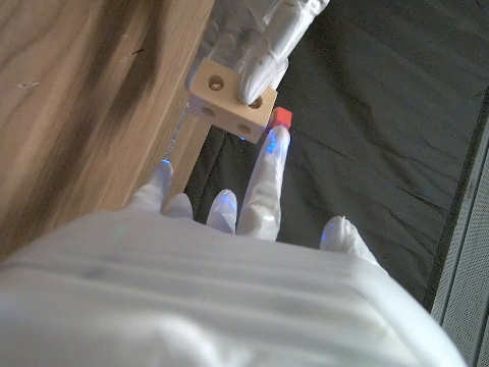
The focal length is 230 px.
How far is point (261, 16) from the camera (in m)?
0.185
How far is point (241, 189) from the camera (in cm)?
66.7
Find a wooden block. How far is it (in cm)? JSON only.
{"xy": [218, 107], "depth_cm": 16.5}
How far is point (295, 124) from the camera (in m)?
0.701
